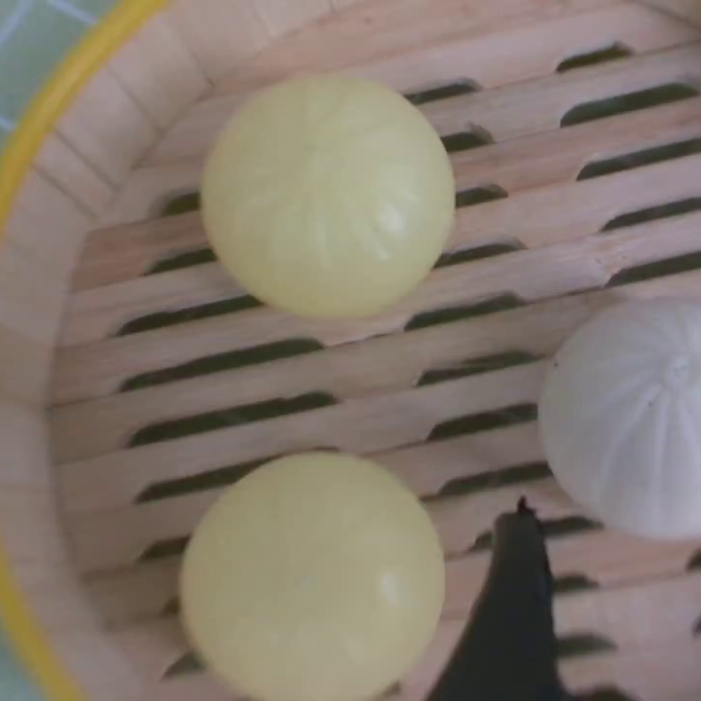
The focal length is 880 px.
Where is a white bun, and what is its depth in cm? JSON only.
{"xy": [668, 418], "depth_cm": 16.5}
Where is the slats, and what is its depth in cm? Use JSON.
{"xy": [454, 340], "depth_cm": 21.3}
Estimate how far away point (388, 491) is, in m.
0.187
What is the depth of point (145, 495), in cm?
21.4
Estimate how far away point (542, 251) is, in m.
0.213
